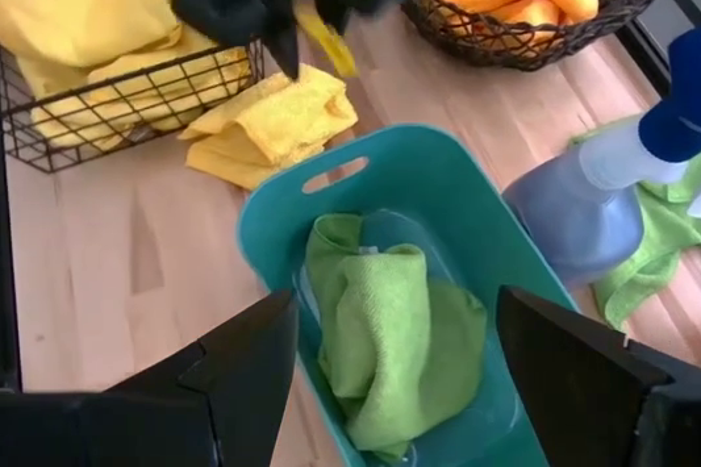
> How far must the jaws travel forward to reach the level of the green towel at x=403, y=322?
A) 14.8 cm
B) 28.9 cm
A
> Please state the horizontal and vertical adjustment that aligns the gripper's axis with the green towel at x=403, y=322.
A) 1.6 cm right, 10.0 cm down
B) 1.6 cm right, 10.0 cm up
A
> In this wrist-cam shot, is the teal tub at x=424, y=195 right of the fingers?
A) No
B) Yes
B
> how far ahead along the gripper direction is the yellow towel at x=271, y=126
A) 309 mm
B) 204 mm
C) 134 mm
A
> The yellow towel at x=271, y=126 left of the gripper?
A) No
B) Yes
B
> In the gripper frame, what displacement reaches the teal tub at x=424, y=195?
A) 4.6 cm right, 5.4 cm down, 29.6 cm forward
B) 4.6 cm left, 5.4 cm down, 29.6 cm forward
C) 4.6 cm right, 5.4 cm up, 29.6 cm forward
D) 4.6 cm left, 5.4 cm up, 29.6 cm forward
A
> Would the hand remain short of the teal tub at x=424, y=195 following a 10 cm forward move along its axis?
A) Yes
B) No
A
